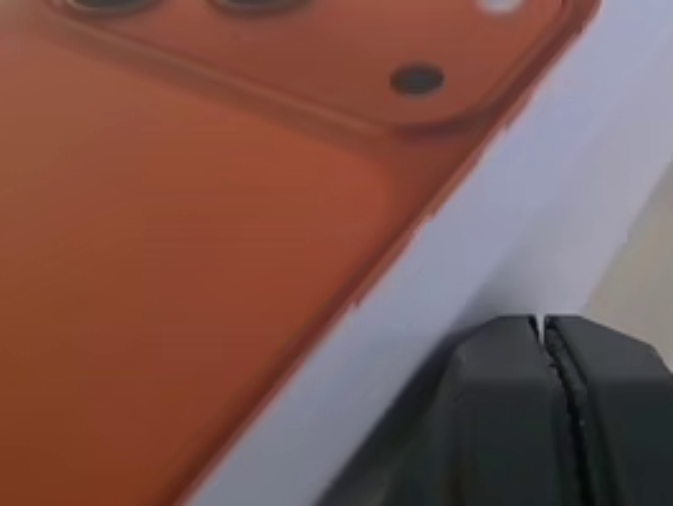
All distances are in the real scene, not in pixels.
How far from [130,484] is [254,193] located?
0.03 meters

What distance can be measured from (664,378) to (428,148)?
0.129 ft

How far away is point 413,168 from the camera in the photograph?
0.337 ft

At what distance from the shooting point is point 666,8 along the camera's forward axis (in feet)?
0.38

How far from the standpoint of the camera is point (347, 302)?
0.301 ft

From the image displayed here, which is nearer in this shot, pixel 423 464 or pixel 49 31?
pixel 423 464

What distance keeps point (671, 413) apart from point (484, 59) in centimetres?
5.5

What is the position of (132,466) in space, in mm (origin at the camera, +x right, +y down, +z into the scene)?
(-16, 17, 83)

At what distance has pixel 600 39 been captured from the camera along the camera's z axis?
11.3 centimetres

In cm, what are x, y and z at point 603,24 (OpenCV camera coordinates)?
(3.1, -2.7, 11.5)

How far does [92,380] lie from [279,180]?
0.03 m

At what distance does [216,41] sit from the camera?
0.406 feet

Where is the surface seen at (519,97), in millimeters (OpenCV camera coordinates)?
(20, -17, 108)

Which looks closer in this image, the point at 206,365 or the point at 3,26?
the point at 206,365

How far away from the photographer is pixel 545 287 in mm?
107

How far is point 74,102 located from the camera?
0.12 metres

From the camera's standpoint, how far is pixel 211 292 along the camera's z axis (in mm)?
94

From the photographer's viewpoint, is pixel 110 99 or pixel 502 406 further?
pixel 110 99

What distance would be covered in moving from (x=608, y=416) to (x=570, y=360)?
12mm

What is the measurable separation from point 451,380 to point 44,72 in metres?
0.07

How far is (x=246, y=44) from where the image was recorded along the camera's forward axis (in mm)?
123
